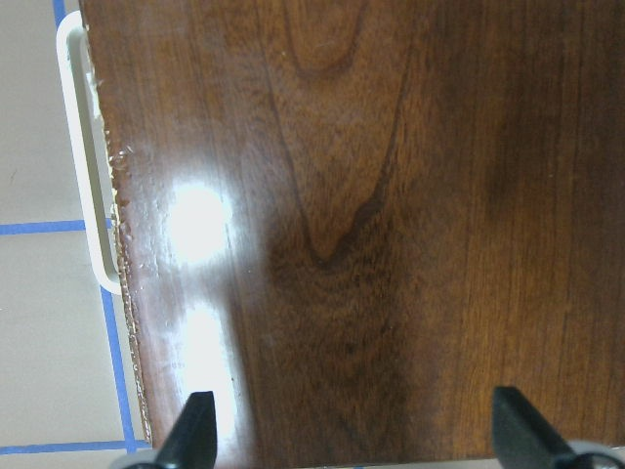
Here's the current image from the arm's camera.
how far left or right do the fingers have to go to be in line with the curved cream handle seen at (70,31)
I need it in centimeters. Left: 15 cm.
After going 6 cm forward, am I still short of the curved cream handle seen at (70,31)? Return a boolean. True
